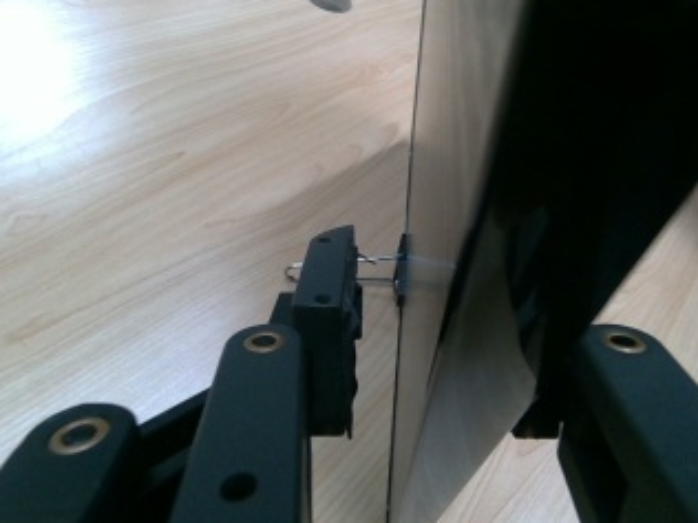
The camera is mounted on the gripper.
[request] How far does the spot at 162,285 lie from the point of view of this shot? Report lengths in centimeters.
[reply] It's 27.0 cm away.
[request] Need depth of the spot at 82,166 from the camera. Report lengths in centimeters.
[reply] Roughly 29.8 cm from the viewpoint.
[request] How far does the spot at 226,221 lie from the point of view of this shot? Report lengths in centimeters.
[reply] It's roughly 30.4 cm from the lens.
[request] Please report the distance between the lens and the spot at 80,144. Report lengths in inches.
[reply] It's roughly 12.1 in from the lens.
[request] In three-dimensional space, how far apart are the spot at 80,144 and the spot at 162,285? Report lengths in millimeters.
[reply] Close to 115 mm.
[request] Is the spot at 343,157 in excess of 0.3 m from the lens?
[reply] yes
